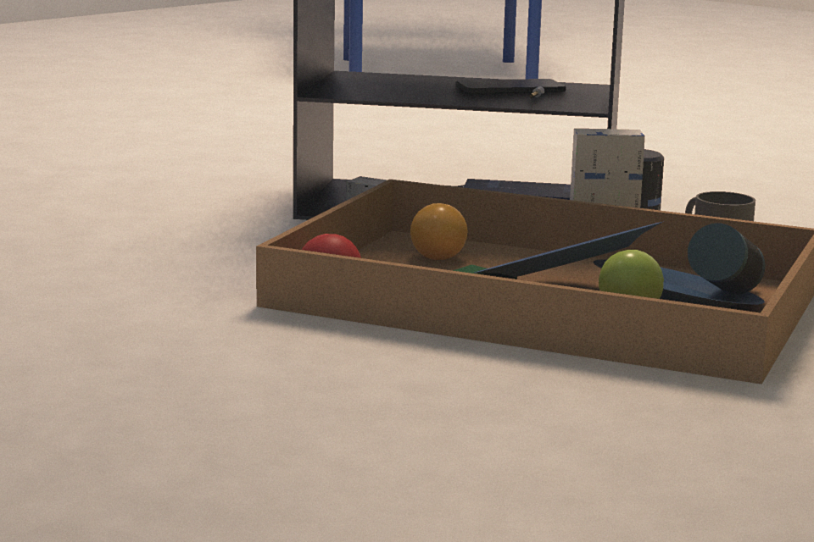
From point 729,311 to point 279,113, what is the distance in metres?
1.57

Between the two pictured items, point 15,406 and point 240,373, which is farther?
point 240,373

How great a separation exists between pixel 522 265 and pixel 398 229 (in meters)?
0.43

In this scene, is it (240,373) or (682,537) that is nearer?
(682,537)

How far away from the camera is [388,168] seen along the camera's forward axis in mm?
2634

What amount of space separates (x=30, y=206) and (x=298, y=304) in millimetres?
645

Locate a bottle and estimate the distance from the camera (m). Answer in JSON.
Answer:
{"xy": [726, 258], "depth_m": 1.843}

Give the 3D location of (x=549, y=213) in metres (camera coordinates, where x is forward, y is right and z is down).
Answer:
(2.134, 0.191, -0.077)

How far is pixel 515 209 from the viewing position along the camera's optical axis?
2151 millimetres

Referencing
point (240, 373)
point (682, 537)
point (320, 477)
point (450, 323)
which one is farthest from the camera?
point (450, 323)

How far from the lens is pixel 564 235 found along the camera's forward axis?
2134 mm

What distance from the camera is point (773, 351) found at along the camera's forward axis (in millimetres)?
1722

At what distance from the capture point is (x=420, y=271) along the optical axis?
179.3cm

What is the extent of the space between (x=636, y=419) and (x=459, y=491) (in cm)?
25.6

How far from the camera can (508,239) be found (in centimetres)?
216.7

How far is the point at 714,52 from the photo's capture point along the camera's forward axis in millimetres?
4005

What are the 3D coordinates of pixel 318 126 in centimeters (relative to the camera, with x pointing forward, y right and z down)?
(239.3, -13.4, -21.8)

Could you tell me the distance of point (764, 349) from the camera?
1.66 metres
